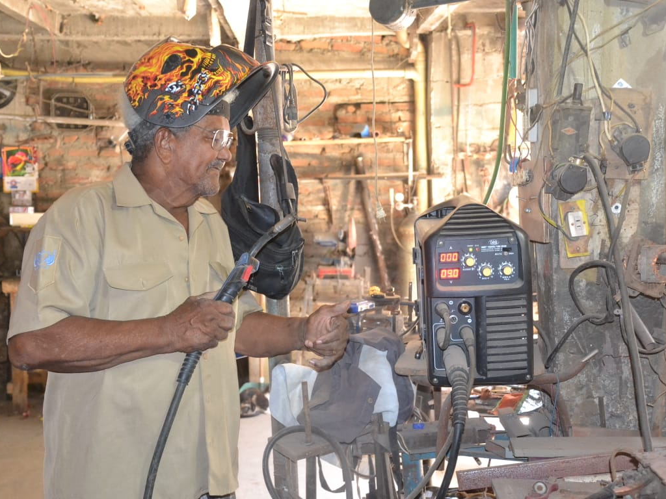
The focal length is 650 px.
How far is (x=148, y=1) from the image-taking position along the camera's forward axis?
17.0ft

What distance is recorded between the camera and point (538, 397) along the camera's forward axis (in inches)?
91.4

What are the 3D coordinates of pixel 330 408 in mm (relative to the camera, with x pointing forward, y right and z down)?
(2320, -8, 569)

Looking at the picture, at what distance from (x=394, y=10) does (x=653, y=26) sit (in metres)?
0.84

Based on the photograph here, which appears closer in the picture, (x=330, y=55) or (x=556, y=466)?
(x=556, y=466)

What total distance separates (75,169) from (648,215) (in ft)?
17.6

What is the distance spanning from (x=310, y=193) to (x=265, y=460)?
158 inches

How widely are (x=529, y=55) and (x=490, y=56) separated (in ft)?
11.7

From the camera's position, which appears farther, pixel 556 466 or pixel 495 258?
pixel 495 258

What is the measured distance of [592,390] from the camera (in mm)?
2180

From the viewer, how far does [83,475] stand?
4.85 ft

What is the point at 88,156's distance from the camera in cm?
615

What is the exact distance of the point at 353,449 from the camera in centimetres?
227

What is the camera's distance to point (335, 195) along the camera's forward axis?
241 inches

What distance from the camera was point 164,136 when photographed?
1655 mm

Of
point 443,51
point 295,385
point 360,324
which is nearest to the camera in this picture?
point 295,385

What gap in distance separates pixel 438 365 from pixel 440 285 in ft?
0.67

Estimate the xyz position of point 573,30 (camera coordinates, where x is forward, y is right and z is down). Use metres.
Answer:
(2.07, 0.77, -0.70)

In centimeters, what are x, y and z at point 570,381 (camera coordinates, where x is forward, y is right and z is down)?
(218, 80, 45)

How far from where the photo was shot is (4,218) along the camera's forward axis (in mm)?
6169

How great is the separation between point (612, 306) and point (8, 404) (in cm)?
539

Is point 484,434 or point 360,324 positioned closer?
point 484,434

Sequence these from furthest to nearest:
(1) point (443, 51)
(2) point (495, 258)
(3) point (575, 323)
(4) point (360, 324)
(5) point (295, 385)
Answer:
(1) point (443, 51), (4) point (360, 324), (5) point (295, 385), (3) point (575, 323), (2) point (495, 258)
